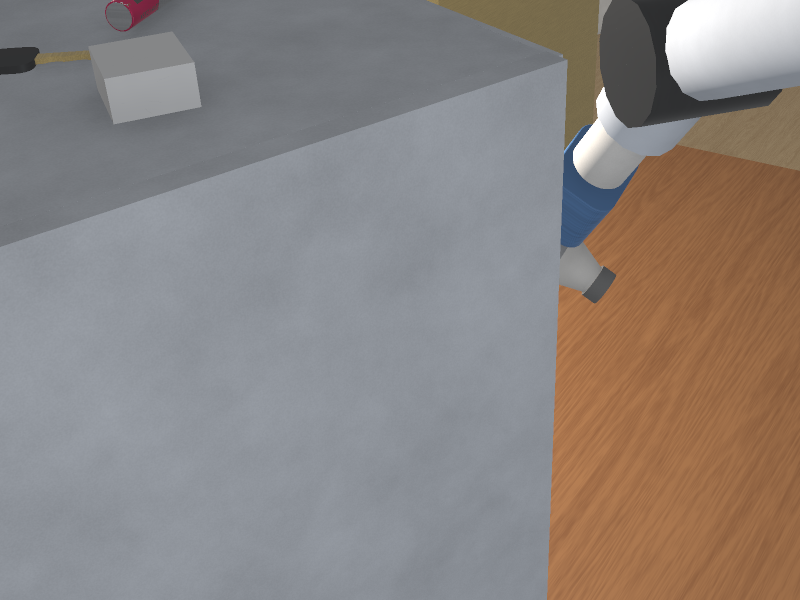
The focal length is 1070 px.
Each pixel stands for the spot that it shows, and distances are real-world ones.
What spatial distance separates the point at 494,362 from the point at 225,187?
0.573ft

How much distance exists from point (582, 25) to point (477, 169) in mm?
2732

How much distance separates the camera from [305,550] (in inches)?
18.49

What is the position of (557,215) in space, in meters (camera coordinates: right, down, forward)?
(0.069, -0.037, 0.470)

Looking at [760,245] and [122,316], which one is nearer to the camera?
[122,316]

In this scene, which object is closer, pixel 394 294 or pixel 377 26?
pixel 394 294

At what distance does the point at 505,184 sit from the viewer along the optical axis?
1.452 feet

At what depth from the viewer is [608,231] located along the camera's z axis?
63.12 inches

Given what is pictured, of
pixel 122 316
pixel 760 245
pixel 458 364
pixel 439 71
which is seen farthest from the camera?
pixel 760 245

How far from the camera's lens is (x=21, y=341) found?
0.345 meters

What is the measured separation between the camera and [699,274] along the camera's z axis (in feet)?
4.896

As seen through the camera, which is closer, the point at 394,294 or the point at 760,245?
the point at 394,294

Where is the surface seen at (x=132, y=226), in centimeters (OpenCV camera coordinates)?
(-8.7, -2.4, 35.0)

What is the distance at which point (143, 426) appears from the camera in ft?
1.274

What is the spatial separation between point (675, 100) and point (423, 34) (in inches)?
10.02

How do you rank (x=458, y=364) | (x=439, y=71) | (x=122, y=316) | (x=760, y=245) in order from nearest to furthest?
(x=122, y=316), (x=439, y=71), (x=458, y=364), (x=760, y=245)

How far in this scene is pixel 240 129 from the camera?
1.286 ft

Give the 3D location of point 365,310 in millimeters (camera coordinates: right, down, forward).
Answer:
(-14, 4, 427)

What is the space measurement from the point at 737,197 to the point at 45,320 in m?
1.481

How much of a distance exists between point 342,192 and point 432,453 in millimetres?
151

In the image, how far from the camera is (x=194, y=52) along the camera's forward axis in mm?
462

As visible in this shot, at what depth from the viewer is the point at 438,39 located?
460mm

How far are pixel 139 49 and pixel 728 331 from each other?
3.619 feet
